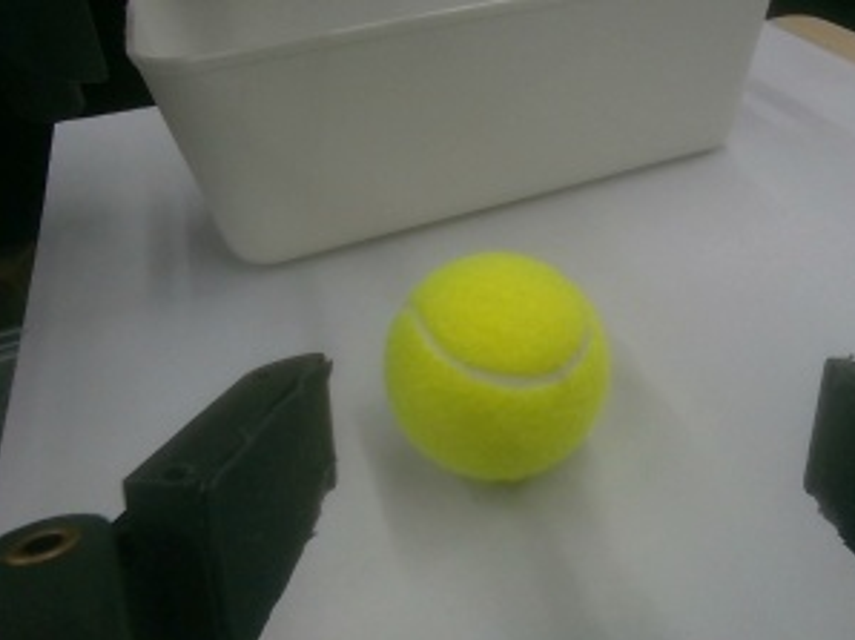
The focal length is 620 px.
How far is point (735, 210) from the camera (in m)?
0.300
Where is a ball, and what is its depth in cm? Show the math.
Position in the image: (497, 368)
Edge pixels: (446, 466), (546, 266)
Span in pixels = √((546 - 446)² + (466 - 266)²) = 224 px
Actual span ≈ 6.1 cm
Distance = focal length × actual span / span in pixels = 620 × 6.1 / 224 = 16.9 cm
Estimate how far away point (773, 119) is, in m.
0.367
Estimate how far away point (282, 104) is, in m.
0.228
